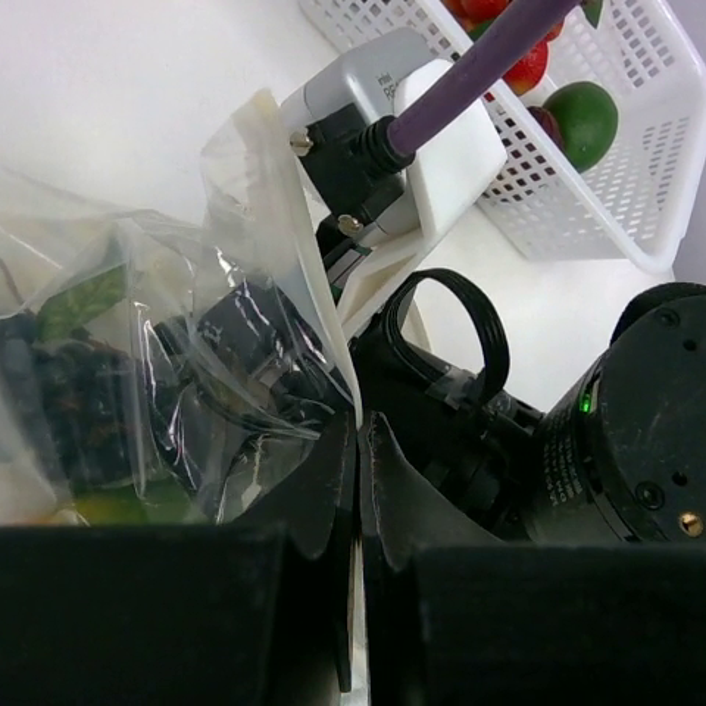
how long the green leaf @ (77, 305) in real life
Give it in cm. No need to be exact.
roughly 4 cm
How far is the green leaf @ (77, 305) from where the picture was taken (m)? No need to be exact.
roughly 0.25 m
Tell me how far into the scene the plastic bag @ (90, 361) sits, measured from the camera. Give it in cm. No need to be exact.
roughly 24 cm
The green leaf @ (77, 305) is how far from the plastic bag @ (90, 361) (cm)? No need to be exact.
roughly 3 cm
